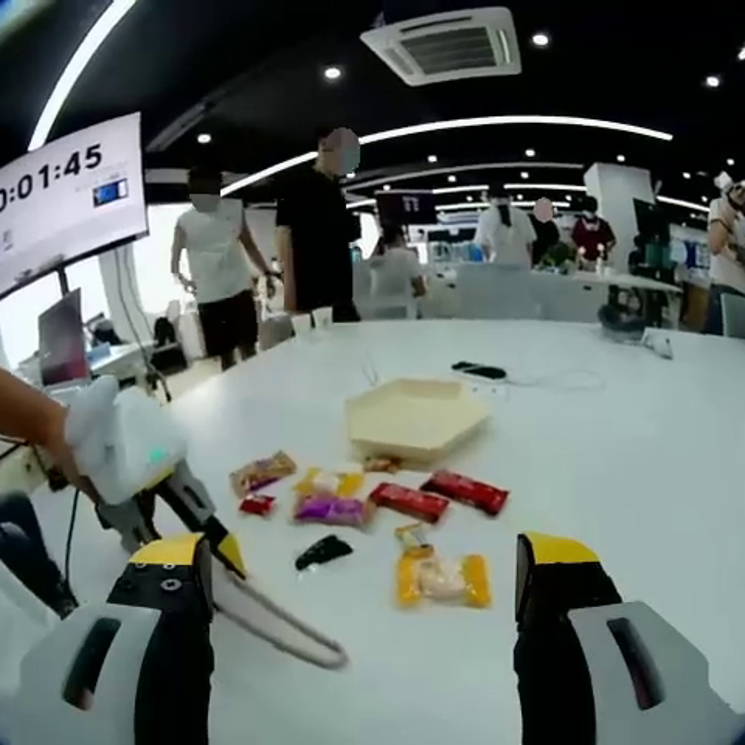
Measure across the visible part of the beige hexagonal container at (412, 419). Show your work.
Real size ≈ 20.0 cm
Edge pixels: (346, 419), (485, 419)
Size in pixels = 485 - 346 = 139 px
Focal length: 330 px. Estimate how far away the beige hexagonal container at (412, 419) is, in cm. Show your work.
Distance = focal length × real size / size in pixels = 330 × 20.0 / 139 = 47.5 cm
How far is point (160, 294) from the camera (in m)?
4.22
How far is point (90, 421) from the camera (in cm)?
13.8
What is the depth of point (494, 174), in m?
4.88
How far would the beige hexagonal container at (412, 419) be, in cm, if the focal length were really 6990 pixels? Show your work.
Distance = focal length × real size / size in pixels = 6990 × 20.0 / 139 = 1005.8 cm
